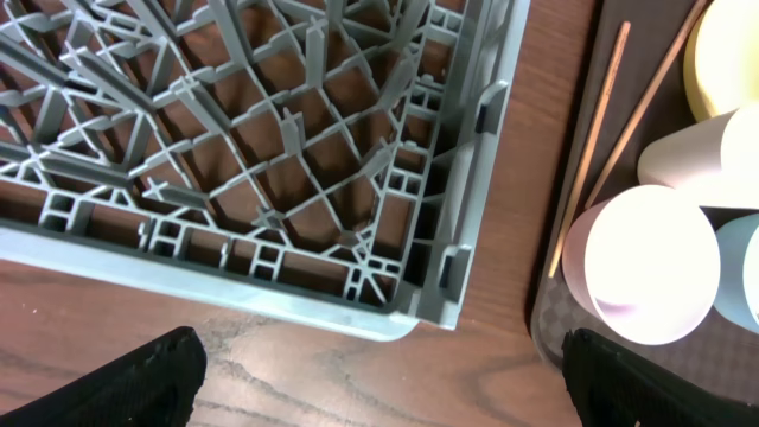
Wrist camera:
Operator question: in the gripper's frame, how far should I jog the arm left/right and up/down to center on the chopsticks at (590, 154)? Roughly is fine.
Move the gripper 180 millimeters right and 27 millimeters down.
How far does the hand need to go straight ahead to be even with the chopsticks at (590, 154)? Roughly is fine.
Close to 250 millimeters.
